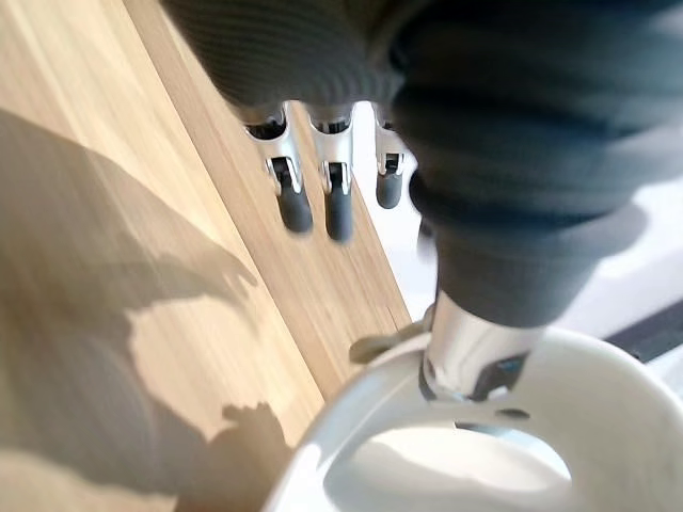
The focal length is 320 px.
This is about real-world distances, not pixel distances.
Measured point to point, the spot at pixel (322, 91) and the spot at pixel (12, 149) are 4.2 inches apart.
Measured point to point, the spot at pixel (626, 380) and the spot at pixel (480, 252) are 3.2 inches apart.
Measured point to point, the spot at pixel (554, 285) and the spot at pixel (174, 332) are 5.2 inches apart.
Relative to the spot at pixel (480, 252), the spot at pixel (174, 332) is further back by 2.9 inches.
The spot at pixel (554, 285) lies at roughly 2.3 inches from the camera.
